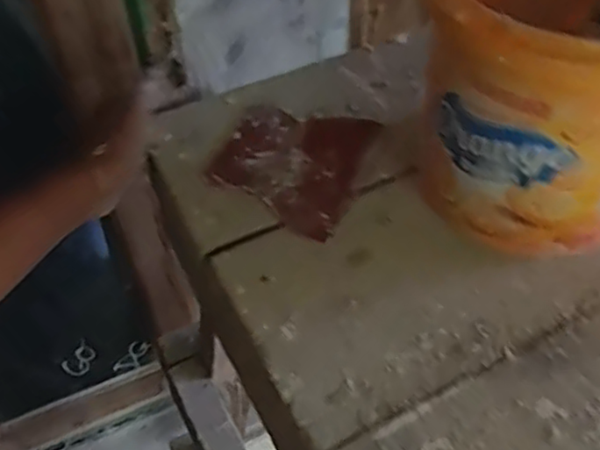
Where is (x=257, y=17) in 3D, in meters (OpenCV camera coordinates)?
(-0.044, -0.213, 0.669)

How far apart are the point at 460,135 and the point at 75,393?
2.583 feet

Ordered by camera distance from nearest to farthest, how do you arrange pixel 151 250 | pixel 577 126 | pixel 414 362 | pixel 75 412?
pixel 577 126
pixel 414 362
pixel 151 250
pixel 75 412

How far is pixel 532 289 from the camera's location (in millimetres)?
397

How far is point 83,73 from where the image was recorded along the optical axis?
0.629 metres

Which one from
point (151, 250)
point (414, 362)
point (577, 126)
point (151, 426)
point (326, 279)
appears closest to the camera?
point (577, 126)

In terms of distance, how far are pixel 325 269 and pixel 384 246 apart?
0.044 metres

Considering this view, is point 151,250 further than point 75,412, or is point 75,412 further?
point 75,412

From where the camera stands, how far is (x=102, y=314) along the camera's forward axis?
2.901ft

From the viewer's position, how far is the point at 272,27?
692 mm

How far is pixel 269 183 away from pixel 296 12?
0.309 metres

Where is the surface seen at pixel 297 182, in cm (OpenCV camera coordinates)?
(-0.2, -3.0, 46.2)

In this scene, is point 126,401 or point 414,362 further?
point 126,401

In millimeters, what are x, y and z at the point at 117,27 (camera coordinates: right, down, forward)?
(-173, -188, 622)

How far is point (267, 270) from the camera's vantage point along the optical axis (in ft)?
1.374

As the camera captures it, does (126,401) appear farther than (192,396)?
Yes

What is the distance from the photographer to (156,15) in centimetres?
62.9

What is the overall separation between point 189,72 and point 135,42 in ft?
0.209

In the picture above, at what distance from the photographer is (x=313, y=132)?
494 mm

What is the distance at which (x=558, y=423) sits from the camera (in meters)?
0.342

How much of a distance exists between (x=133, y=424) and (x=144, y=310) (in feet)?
0.871

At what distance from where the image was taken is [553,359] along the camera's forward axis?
0.367 meters

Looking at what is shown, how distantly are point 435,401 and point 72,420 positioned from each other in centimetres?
79.8
